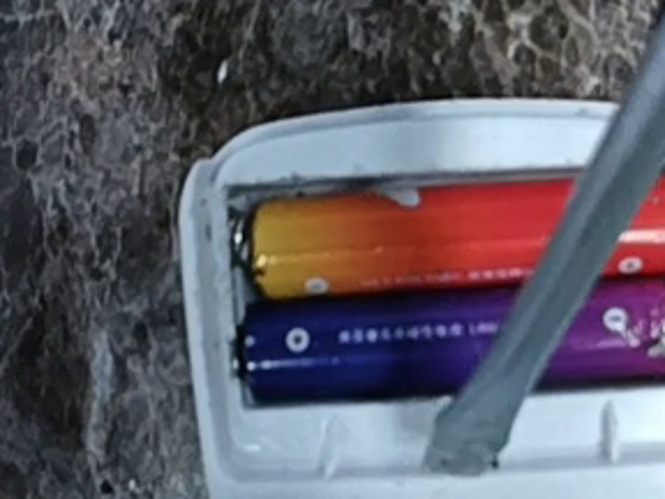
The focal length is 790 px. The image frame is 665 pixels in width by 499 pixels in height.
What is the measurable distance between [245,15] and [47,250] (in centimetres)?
3.8

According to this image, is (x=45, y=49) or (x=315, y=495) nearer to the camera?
(x=315, y=495)

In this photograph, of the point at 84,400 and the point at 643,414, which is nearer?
the point at 643,414

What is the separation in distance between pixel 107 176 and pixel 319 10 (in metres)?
0.032

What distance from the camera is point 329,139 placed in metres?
0.078

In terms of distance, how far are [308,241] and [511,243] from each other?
0.78 inches

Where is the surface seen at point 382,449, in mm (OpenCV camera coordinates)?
(5, 19, 75)

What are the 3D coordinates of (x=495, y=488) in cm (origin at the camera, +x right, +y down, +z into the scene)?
(1.5, 2.3, 7.2)

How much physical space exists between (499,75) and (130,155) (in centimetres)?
4.4

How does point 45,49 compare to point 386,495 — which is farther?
point 45,49

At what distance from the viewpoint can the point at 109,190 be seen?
9.4 centimetres

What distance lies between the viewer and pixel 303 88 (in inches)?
3.51

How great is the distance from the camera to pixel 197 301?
79mm

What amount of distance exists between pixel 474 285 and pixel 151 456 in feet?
0.154

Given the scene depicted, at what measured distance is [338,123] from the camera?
7.8 cm

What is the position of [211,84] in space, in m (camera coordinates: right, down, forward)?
(-0.014, -0.019, 0.091)

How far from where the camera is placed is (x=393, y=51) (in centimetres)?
8.7

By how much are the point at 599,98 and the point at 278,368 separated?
0.045 meters

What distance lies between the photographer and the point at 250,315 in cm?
8.0

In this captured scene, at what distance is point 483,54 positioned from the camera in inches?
3.36

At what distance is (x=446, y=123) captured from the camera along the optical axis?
0.248ft
